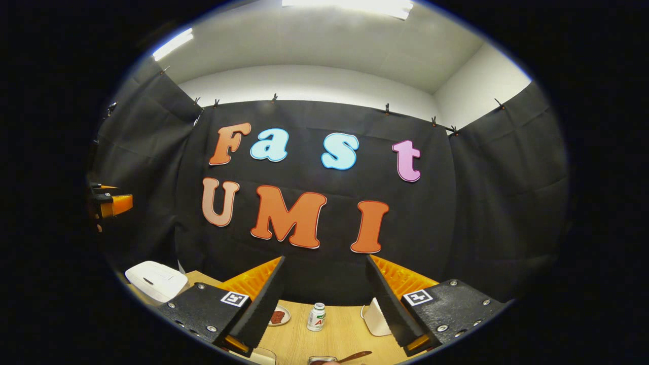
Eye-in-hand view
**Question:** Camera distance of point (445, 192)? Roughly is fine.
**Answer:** The depth is 77 centimetres.

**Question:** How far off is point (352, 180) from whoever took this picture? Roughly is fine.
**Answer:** Depth: 79 centimetres.

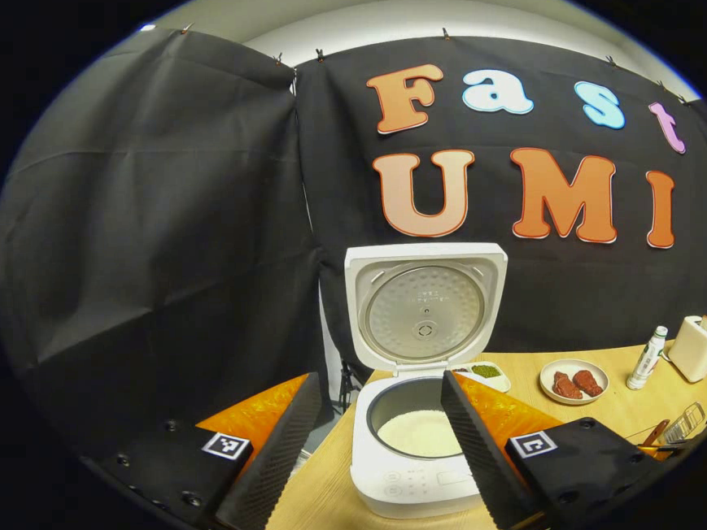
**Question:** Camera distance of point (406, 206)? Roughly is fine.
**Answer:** The depth is 81 centimetres.

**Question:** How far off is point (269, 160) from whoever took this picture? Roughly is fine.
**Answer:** Depth: 78 centimetres.

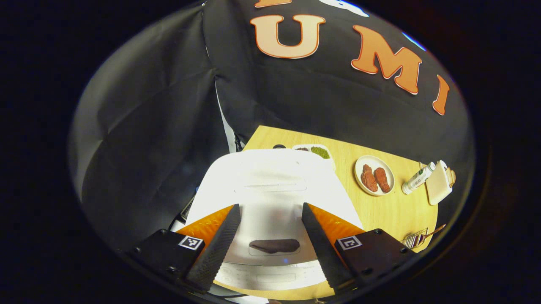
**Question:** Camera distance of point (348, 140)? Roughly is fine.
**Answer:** The depth is 62 centimetres.

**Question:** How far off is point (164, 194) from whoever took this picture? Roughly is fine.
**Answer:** Depth: 50 centimetres.

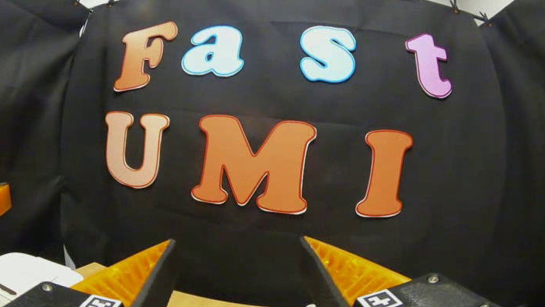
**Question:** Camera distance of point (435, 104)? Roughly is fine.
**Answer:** The depth is 70 centimetres.

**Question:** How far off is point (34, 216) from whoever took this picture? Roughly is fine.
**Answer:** Depth: 72 centimetres.

